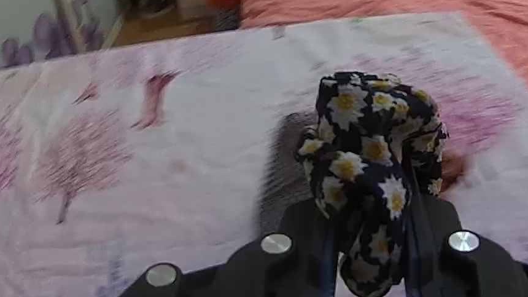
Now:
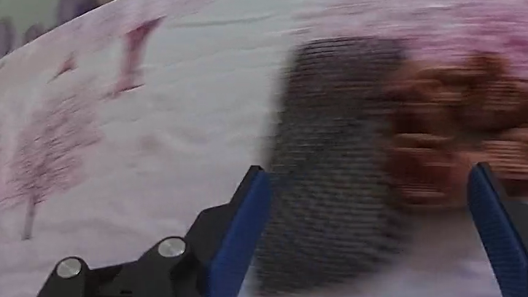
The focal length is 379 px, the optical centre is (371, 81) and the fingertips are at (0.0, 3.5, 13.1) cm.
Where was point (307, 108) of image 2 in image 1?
[293, 155]
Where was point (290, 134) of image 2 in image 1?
[282, 170]
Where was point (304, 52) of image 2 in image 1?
[290, 119]
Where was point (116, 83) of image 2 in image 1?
[141, 117]
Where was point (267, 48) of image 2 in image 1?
[265, 112]
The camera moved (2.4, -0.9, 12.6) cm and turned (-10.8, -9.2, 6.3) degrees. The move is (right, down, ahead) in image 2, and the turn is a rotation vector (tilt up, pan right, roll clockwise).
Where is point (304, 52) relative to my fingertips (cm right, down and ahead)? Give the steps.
Match in image 1: (290, 119)
Lens distortion: small
Corrected for the turn = (290, 119) rotated by (10.8, 9.2, -6.3) degrees = (353, 52)
Shift in x = 353 - 304 = 49 px
Pixels from centre = 353 - 371 = -18 px
Depth = (focal length * move right - pixels from centre * move ahead) / shift = (379 * 2.4 - (-18) * 12.6) / 49 = (909.6 - (-226.8)) / 49 = 1136.4 / 49 = 23.2 cm
Right of the camera = (x - centre x) * depth / focal length = (304 - 371) * 23.2 / 379 = -4.1 cm
Down from the camera = (y - centre y) * depth / focal length = (52 - 81) * 23.2 / 379 = -1.8 cm
From the fingertips = (right, down, depth) - fingertips = (-4.1, -1.8, 23.2) - (0.0, 3.5, 13.1) = (-4.1, -5.3, 10.1) cm
Between the fingers? no
